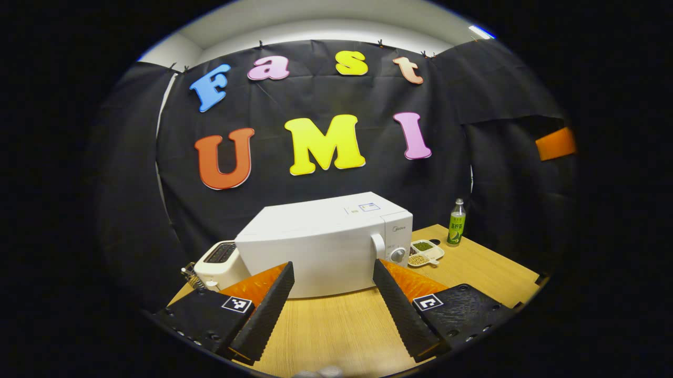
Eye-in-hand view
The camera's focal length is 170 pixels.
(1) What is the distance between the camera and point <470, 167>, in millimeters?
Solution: Roughly 781 mm from the viewpoint.
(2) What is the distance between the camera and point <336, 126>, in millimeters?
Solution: Roughly 707 mm from the viewpoint.
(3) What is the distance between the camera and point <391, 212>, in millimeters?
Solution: Roughly 363 mm from the viewpoint.
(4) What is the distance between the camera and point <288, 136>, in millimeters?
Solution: Roughly 670 mm from the viewpoint.
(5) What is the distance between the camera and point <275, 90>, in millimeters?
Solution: Roughly 627 mm from the viewpoint.
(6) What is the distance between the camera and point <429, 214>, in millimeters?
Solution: Roughly 803 mm from the viewpoint.
